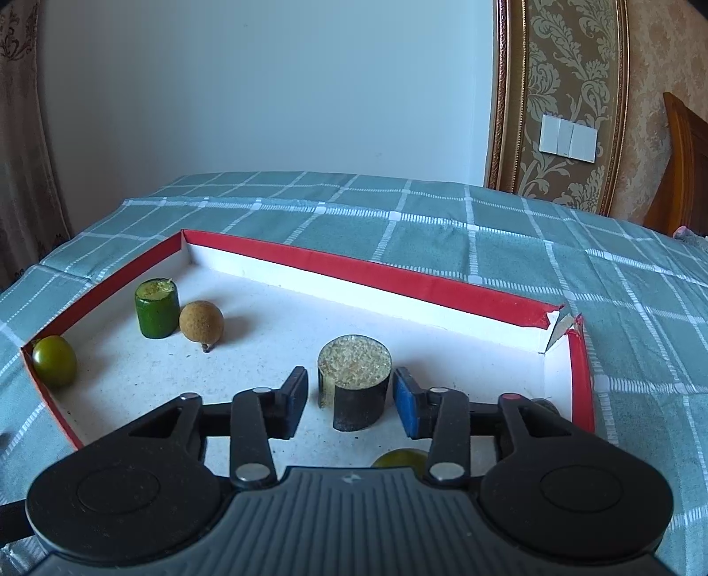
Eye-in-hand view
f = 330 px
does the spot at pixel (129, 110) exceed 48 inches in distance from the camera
No.
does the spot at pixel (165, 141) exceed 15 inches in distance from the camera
Yes.
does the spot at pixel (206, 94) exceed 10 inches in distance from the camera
Yes.
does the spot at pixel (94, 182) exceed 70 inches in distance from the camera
No.
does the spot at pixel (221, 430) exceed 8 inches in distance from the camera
No.
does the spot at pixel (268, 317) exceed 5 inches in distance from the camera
Yes.
